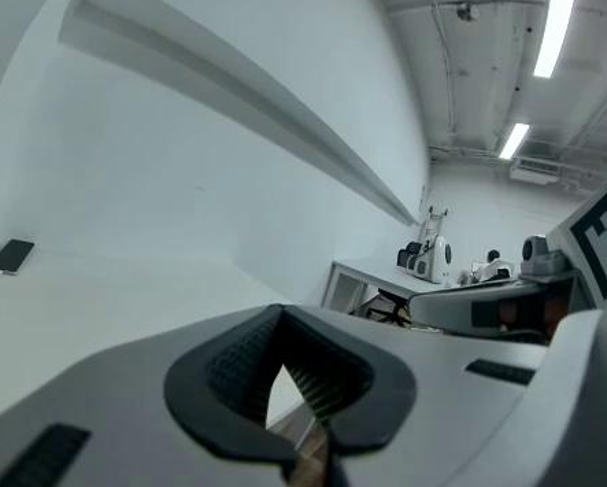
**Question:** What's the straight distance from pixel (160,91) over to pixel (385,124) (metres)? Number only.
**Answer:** 1.610

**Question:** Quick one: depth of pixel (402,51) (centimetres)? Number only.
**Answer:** 154.7

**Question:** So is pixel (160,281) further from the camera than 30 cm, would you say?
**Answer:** yes

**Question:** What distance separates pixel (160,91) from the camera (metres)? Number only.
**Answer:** 0.426

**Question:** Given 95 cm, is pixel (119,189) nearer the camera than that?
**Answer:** yes

